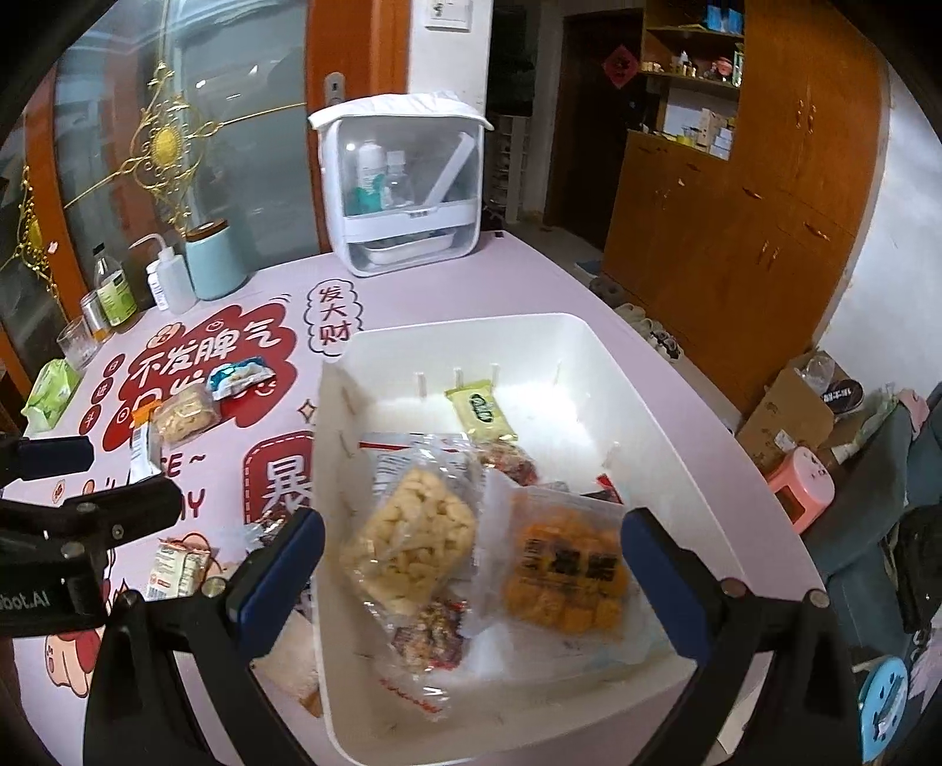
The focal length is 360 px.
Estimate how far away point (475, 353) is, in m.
0.34
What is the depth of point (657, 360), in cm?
43.0
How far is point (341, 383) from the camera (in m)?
0.31
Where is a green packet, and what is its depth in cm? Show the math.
Position in the image: (482, 418)
Edges: (462, 425), (498, 407)
Size in the image = √((498 − 462)² + (425 − 407)²) = 40 px
Actual size ≈ 3.9 cm
Distance from the camera = focal length × actual size / size in the image = 360 × 3.9 / 40 = 35.1 cm
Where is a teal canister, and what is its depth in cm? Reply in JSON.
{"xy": [214, 259], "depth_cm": 46.5}
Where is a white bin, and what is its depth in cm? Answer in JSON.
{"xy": [564, 395], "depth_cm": 36.8}
